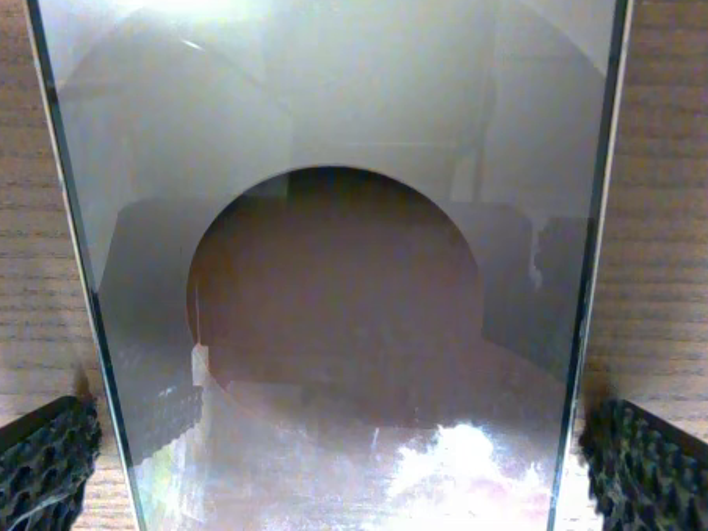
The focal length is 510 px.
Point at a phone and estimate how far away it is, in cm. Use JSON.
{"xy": [334, 124], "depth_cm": 7.0}
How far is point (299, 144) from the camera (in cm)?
7.1
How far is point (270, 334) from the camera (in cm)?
8.1
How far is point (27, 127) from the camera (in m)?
0.08
